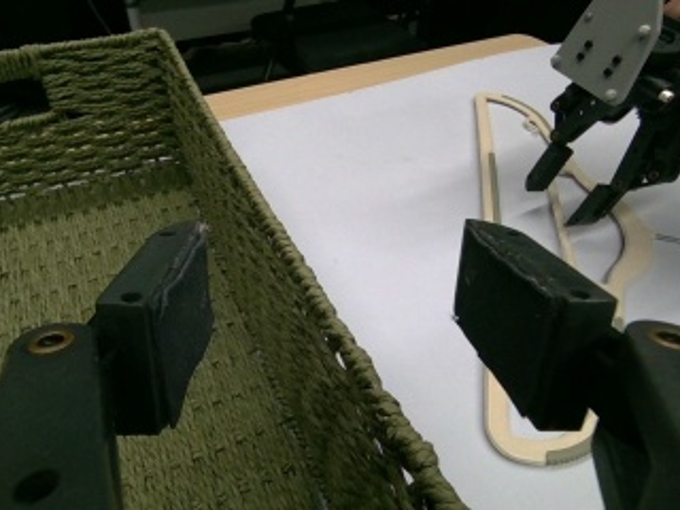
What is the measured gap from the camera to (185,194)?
1.233 feet

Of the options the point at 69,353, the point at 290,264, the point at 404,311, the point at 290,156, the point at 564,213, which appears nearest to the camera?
the point at 69,353

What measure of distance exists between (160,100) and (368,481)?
1.064 ft

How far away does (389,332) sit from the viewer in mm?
299

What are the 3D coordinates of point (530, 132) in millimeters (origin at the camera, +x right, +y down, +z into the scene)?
(196, -127, 492)

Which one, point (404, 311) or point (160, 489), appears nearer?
point (160, 489)

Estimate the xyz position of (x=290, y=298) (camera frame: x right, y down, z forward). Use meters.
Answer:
(-0.020, 0.017, 0.184)

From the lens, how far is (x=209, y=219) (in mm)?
325

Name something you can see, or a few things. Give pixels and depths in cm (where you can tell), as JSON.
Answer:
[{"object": "hanger", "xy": [504, 149]}, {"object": "basket", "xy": [281, 264], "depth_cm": 18.3}]

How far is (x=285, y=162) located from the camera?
1.396 feet

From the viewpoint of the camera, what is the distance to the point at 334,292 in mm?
318

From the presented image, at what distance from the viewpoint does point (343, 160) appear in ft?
1.423

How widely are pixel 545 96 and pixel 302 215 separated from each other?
1.169 feet

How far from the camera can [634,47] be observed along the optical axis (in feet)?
0.898

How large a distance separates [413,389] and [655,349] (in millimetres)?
211

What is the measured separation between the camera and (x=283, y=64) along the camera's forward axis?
1.195m

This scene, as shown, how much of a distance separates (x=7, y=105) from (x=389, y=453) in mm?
2079

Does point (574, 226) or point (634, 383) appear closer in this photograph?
point (634, 383)
